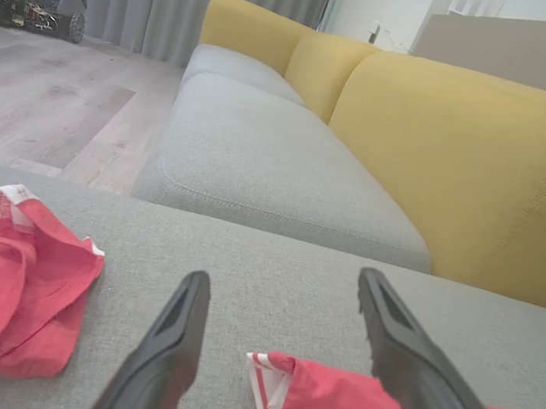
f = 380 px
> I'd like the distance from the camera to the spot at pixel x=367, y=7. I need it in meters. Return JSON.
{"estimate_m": 2.474}
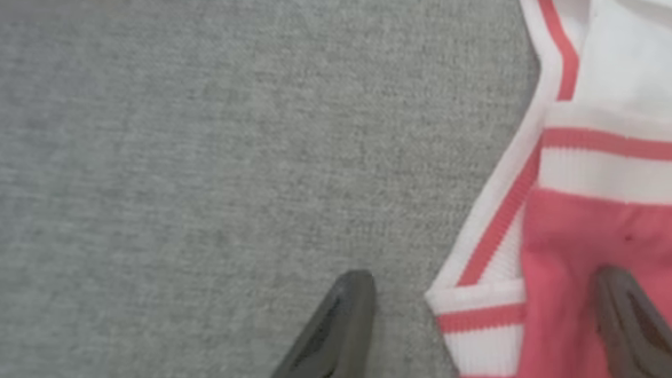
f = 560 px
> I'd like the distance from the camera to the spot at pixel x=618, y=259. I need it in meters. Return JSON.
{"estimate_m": 0.097}
